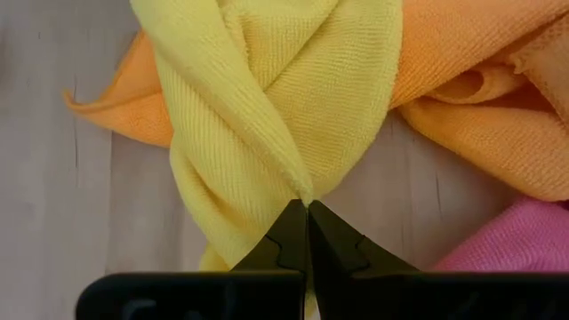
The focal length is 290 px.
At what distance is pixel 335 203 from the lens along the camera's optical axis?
0.165 meters

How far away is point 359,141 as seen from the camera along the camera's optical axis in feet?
0.426

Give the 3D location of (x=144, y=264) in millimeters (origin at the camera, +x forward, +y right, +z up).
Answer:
(176, -85, -64)

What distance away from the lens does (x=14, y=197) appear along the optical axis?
0.193 m

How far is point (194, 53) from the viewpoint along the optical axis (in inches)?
4.47

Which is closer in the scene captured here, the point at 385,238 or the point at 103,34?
the point at 385,238

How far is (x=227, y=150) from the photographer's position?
0.121 meters

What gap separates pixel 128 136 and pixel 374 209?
0.152 metres

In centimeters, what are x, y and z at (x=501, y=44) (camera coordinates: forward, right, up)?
(11.7, 9.0, 4.8)

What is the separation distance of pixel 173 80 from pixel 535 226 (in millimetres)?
172

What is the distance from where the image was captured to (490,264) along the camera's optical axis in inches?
5.03

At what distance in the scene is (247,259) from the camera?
63 millimetres

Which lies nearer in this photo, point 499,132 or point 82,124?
point 499,132

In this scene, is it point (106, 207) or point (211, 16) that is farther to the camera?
point (106, 207)

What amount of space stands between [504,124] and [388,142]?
0.177 ft

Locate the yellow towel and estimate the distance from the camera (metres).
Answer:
(305, 192), 0.113 metres

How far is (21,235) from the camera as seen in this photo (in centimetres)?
19.0

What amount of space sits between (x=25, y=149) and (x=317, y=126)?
0.202 metres
